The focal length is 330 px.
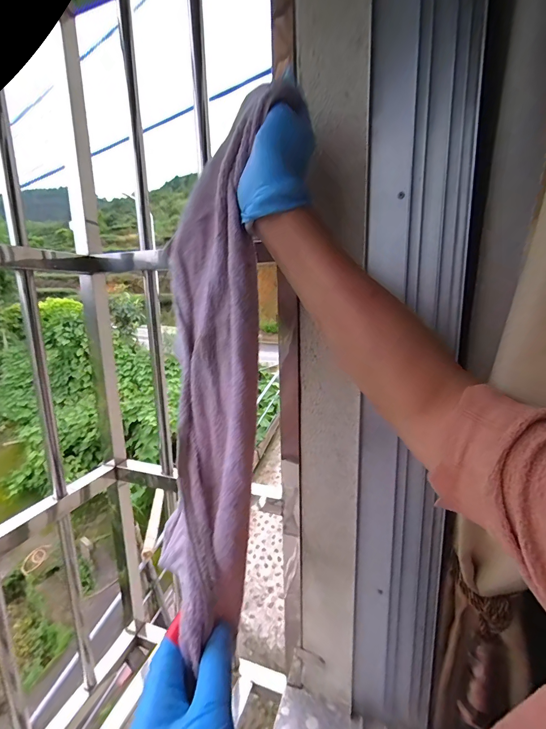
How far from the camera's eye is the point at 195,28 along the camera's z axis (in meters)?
0.46

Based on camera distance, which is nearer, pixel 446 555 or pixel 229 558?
pixel 229 558

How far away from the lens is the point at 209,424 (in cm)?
29.9

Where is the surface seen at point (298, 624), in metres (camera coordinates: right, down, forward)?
(0.043, 0.444, 0.571)

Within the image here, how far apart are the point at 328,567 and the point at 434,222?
50.8cm

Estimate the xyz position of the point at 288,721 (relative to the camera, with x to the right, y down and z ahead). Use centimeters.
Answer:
(2.5, 58.6, 55.0)

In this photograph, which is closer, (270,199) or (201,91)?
(270,199)

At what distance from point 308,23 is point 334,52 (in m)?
0.05

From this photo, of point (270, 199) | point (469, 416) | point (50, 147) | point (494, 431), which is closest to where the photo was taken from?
point (494, 431)

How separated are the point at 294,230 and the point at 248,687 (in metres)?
0.80

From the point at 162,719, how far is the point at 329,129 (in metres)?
0.56

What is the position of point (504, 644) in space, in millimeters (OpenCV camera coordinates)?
(313, 379, 452)

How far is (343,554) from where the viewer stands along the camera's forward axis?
508 mm

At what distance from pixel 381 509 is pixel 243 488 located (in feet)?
0.98

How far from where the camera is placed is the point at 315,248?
0.30 meters

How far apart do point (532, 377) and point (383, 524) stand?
0.32 meters

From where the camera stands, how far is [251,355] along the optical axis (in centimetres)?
29.4

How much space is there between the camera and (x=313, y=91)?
41.3 cm

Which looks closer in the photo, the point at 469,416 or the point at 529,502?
the point at 529,502

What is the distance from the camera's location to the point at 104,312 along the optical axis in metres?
0.63

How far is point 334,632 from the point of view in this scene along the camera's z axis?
1.752 feet

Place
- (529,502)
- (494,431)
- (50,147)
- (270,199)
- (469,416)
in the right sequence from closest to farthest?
1. (529,502)
2. (494,431)
3. (469,416)
4. (270,199)
5. (50,147)

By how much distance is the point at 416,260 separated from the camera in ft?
1.31
